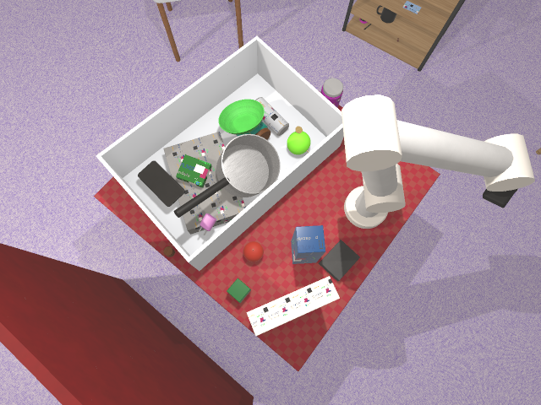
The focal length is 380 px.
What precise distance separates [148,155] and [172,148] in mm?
96

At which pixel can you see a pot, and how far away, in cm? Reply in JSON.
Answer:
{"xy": [243, 170], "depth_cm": 114.0}

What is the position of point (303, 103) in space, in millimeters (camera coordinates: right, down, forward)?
(105, -319, 1219)

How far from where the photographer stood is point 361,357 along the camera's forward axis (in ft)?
5.78

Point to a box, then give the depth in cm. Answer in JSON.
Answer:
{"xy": [292, 305], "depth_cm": 79.9}

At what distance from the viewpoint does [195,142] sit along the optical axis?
118.4 cm

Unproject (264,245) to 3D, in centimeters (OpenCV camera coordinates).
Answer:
(-1.9, 12.9, 114.6)

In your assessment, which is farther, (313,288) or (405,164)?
(405,164)

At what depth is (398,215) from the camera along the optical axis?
118.1 cm

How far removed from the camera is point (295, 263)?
112.4 centimetres

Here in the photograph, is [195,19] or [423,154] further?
[195,19]

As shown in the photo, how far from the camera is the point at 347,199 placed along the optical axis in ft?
3.81

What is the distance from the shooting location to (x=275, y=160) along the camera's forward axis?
1.11 m

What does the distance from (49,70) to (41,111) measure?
0.897ft

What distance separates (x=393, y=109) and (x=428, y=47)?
171.3 centimetres

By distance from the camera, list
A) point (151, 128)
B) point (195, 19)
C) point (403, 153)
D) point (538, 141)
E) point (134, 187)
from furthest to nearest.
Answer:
1. point (195, 19)
2. point (538, 141)
3. point (134, 187)
4. point (151, 128)
5. point (403, 153)

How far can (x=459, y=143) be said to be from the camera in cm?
77.4

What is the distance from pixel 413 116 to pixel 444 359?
1286 millimetres

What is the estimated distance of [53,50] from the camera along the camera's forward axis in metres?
2.25
